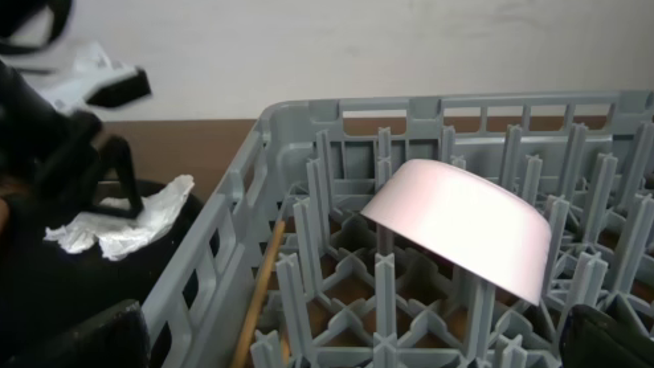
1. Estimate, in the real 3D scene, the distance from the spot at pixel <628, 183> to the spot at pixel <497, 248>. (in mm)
248
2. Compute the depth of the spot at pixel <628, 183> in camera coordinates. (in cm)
37.8
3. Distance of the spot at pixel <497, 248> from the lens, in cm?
22.0
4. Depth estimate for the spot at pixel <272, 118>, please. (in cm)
40.0
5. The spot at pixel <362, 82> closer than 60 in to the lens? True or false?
true
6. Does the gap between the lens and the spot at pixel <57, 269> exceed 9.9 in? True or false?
true
